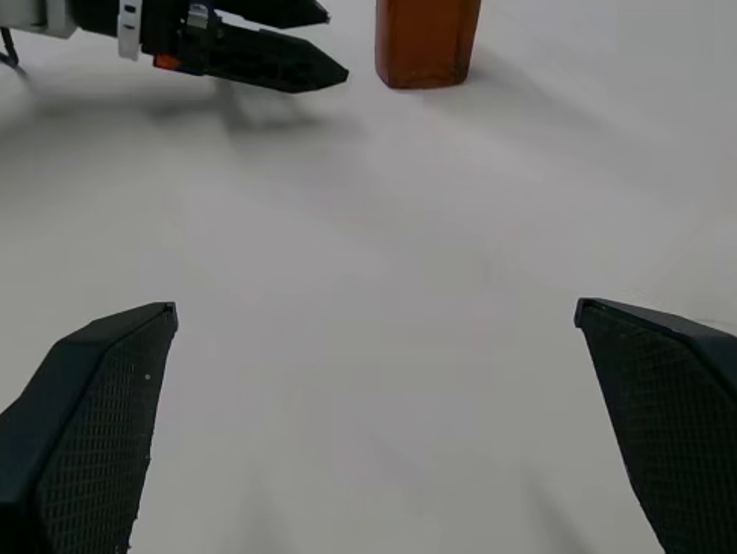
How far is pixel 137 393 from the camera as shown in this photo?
3.19 inches

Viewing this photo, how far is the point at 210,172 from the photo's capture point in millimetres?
295

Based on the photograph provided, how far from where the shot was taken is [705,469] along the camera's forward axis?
74mm

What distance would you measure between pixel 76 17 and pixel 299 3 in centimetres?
12.8

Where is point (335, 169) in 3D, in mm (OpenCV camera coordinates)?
(-17, -54, 302)

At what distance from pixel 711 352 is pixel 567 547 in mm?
106

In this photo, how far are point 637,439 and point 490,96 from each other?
314 millimetres

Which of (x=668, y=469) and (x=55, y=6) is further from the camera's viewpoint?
(x=55, y=6)

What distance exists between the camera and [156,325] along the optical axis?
9.2 cm

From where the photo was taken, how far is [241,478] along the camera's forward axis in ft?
0.573

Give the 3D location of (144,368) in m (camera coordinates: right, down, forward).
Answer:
(-0.033, 0.013, 0.085)

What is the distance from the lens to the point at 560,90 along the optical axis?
379 mm

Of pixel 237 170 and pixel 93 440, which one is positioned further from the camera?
pixel 237 170

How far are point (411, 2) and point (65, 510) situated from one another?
0.337 meters

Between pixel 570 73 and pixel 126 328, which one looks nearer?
pixel 126 328

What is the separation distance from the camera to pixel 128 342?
0.258 ft

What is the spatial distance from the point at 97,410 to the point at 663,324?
2.95 inches

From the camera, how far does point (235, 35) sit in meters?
0.299

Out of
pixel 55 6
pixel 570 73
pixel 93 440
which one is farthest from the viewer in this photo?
pixel 570 73

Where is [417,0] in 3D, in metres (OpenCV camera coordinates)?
(0.028, -0.157, 0.340)

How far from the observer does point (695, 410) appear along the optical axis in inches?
3.00

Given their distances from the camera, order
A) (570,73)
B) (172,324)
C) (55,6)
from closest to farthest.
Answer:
(172,324) → (55,6) → (570,73)

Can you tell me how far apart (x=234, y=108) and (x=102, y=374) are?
0.301 m
